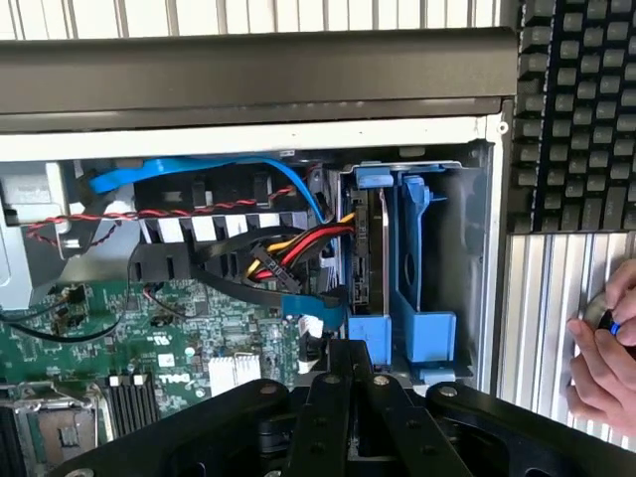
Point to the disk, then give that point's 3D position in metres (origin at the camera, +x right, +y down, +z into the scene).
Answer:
[371,260], at (0.027, 0.009, 0.196)

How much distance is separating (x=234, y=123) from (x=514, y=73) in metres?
0.120

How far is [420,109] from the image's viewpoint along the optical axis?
6.50 inches

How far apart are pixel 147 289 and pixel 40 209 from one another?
0.105m

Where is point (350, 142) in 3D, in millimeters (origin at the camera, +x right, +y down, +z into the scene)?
(14, -43, 166)

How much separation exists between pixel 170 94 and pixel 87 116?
0.036 metres

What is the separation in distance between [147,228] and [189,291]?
0.350 feet

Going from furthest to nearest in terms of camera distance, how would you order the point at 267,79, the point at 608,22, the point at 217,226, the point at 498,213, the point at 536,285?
the point at 536,285
the point at 608,22
the point at 217,226
the point at 498,213
the point at 267,79

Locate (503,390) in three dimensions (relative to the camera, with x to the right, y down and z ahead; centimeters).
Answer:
(19.0, 15.0, 39.6)

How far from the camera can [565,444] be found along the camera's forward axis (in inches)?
3.14

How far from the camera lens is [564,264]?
371mm

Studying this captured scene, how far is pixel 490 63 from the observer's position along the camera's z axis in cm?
16.3

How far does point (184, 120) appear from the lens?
16.2 centimetres

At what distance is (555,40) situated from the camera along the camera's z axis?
0.966 feet

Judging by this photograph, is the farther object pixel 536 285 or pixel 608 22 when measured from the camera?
pixel 536 285

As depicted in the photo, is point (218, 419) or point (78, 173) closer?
point (218, 419)

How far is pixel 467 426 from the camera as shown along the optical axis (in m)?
0.096

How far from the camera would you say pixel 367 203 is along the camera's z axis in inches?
7.50
